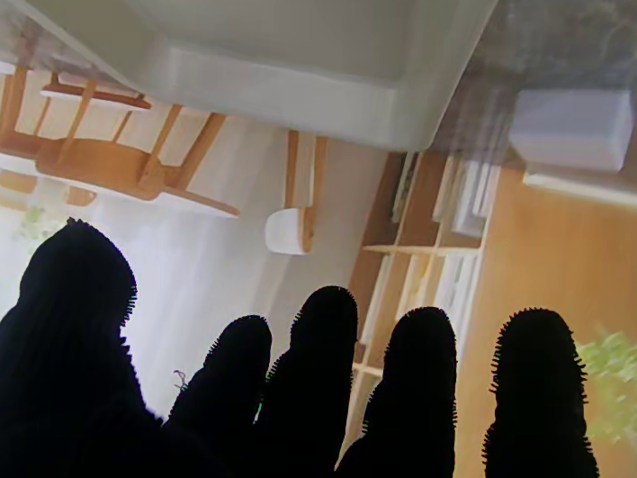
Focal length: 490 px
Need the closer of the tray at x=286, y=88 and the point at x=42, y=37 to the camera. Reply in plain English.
Between the tray at x=286, y=88 and the point at x=42, y=37, the lens is nearest to the tray at x=286, y=88.
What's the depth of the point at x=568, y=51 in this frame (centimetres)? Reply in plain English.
From the lens, the point at x=568, y=51 is about 25.7 centimetres away.
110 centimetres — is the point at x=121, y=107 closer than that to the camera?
Yes.
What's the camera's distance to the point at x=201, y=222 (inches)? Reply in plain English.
The point at x=201, y=222 is at a depth of 20.3 inches.
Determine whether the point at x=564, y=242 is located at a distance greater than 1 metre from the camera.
No.
